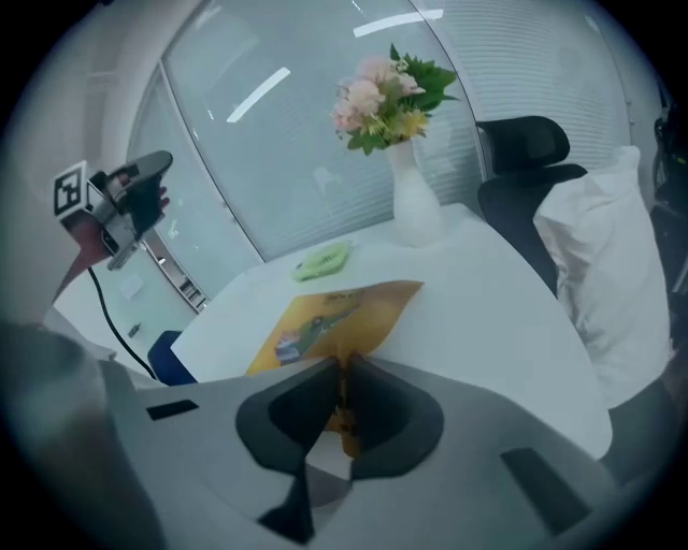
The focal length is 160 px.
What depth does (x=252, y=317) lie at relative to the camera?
1.229 ft

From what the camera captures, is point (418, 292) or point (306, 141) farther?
point (306, 141)

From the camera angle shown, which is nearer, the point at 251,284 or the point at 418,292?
the point at 418,292

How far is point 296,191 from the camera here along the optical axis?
0.581 meters

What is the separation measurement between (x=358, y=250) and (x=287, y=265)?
28.7 centimetres

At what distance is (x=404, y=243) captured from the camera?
34.4 centimetres

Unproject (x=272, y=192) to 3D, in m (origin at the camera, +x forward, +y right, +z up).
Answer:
(0.598, -0.300, 0.335)

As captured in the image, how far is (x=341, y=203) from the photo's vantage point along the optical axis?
57.6cm

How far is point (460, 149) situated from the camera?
1.217 feet

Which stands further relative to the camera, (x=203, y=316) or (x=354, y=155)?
(x=203, y=316)

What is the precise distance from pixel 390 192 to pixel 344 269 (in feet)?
1.132

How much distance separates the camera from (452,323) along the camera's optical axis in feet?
0.538

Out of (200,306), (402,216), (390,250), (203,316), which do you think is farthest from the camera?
(200,306)

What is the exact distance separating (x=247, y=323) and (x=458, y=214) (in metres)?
0.589

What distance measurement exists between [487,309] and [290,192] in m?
0.684

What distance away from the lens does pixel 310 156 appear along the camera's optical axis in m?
0.493

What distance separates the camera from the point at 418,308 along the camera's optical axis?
20.1 centimetres

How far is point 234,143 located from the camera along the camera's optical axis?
1.590 feet

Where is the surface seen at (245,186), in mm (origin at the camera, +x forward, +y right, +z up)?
(596, -436, 384)

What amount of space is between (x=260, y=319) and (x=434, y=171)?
25.78 inches

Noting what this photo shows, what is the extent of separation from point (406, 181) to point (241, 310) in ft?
1.777

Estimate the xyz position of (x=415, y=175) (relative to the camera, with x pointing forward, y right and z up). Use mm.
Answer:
(258, 129, 181)

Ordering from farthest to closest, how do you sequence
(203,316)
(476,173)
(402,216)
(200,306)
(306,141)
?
(200,306) → (203,316) → (306,141) → (476,173) → (402,216)
